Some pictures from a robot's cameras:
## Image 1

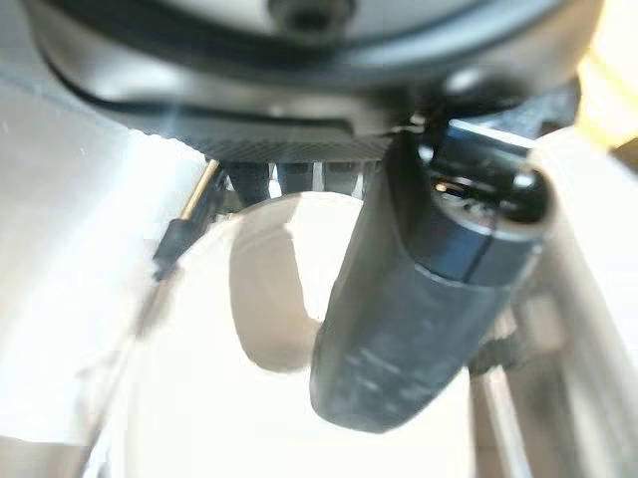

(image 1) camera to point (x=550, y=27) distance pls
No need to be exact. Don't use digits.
Four centimetres
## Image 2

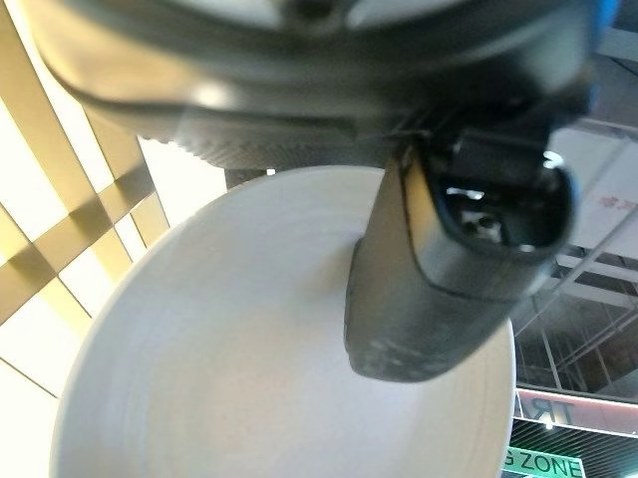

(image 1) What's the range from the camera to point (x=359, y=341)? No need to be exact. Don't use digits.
Seven centimetres
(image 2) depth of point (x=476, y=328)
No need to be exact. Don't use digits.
Six centimetres
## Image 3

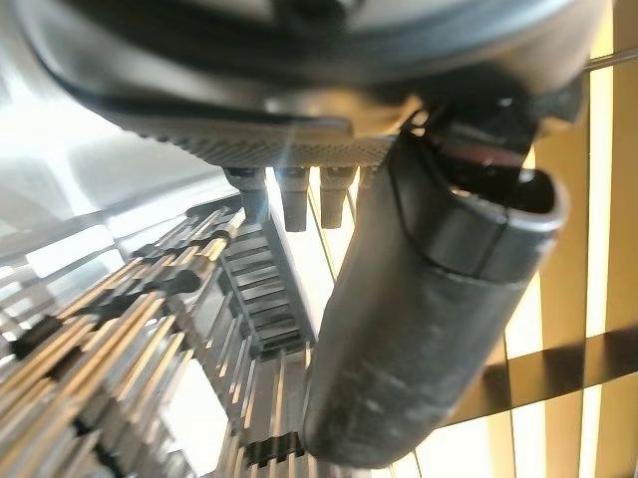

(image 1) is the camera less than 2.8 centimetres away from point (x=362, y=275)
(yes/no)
No
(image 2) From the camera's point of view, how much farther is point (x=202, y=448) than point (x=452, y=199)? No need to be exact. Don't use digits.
Five centimetres
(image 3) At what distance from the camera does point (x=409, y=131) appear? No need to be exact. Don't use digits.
Five centimetres
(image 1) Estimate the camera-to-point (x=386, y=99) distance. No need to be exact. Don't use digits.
Five centimetres
